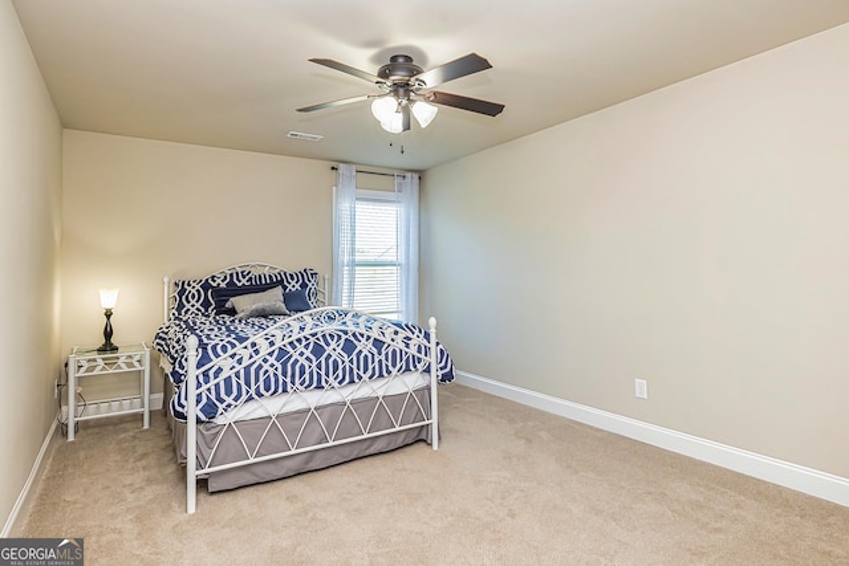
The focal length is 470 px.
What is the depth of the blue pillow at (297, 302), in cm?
453.1
